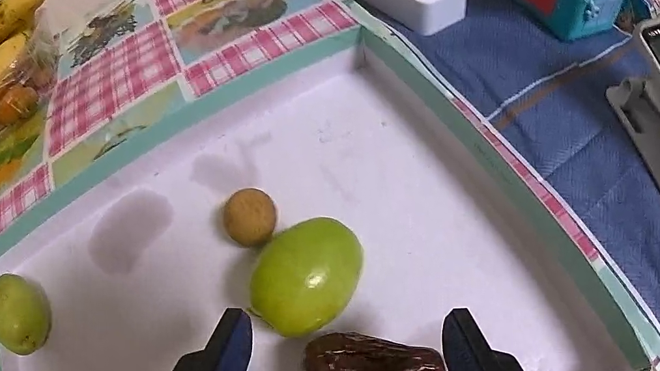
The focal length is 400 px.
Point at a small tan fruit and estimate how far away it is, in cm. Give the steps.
Position in the image: (250, 217)
Edges: (249, 187), (249, 247)
Span in the image = 247 - 187 = 60 px
True span ≈ 2.8 cm
Distance from the camera = focal length * true span / span in the image = 400 * 2.8 / 60 = 18.7 cm
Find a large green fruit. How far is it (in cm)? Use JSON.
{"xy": [307, 275], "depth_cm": 14.5}
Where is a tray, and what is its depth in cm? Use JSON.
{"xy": [476, 201], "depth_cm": 18.8}
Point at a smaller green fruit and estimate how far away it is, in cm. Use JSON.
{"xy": [19, 314], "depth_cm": 15.5}
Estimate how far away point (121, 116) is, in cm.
24.5
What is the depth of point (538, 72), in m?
0.226
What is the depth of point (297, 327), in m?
0.147
